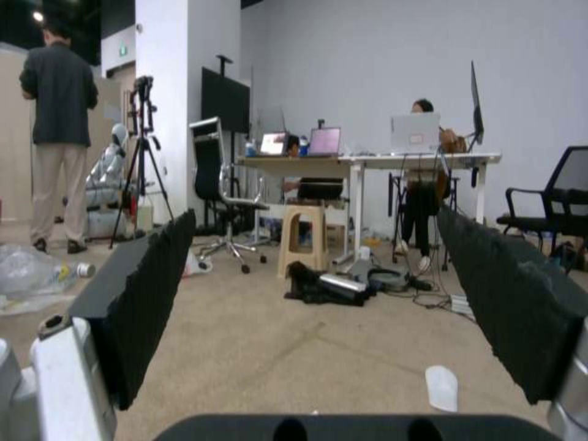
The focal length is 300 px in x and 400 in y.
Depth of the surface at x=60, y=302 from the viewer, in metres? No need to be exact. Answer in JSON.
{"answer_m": 1.6}

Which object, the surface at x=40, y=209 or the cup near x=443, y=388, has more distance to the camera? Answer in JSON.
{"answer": "surface at x=40, y=209"}

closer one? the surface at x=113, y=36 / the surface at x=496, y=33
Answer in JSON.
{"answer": "surface at x=496, y=33"}

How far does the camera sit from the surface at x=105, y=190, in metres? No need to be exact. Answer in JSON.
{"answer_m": 3.5}

